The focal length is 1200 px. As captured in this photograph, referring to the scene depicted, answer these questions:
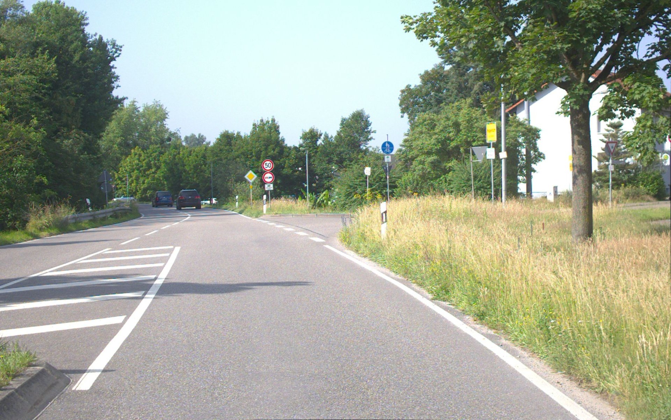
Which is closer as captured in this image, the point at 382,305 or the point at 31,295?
the point at 382,305

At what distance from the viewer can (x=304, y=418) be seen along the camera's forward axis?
7.47m

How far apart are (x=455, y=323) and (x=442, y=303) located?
6.16ft

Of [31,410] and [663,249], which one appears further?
[663,249]

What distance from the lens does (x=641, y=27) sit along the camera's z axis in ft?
73.9

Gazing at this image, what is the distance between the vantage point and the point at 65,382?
8578mm

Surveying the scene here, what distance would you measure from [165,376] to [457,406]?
230cm

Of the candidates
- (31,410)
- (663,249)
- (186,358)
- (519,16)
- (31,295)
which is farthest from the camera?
(519,16)

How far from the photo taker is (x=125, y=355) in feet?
32.5

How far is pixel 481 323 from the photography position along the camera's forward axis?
1213cm

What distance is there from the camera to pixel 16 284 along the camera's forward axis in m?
16.3

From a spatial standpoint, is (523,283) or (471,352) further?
(523,283)

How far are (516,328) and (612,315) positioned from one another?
1892mm

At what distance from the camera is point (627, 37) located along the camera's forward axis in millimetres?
20851

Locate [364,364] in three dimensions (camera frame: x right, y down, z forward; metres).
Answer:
(0.25, 1.25, 9.48)

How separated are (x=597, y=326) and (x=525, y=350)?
0.65m

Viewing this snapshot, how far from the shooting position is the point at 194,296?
1463 cm

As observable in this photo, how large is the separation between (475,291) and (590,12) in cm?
709

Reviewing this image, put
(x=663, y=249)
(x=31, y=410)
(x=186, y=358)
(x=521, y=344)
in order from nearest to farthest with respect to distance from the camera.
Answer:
(x=31, y=410) < (x=186, y=358) < (x=521, y=344) < (x=663, y=249)

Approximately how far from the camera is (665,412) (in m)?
7.27

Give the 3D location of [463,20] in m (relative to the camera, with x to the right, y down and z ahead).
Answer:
(2.30, -3.26, 21.21)

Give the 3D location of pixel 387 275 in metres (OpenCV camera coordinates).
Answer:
(0.81, 1.03, 17.84)

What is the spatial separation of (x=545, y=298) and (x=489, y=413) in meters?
3.56
